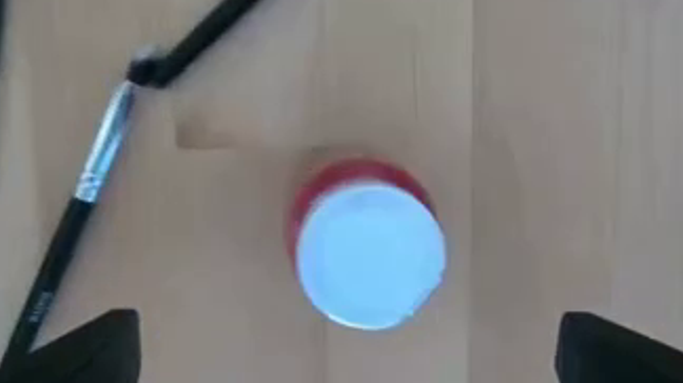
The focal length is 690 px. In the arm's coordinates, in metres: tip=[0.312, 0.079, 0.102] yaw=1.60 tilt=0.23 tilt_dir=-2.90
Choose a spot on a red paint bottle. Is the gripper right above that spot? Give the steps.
Red paint bottle: at (363, 247)
Where the gripper would land: (354, 313)
Offset right in the picture ≈ 0.001 m
Offset up in the picture ≈ 0.013 m
Picture right, in the arm's axes = (cos(yaw), sin(yaw)) = (cos(1.60), sin(1.60)) = (-0.029, 1.000)
Picture up, in the arm's axes = (-sin(yaw), cos(yaw)) = (-1.000, -0.029)
Move = offset right · picture right + offset up · picture up = 0.001 · (-0.029, 1.000) + 0.013 · (-1.000, -0.029) = (-0.013, 0.001) m
Goal = tip + move = (0.312, 0.079) + (-0.013, 0.001) = (0.299, 0.080) m
Distance to move = √((-0.013)² + 0.001²) = 0.013 m
Lined up (within 0.02 m)? 0.013 < 0.02, so yes
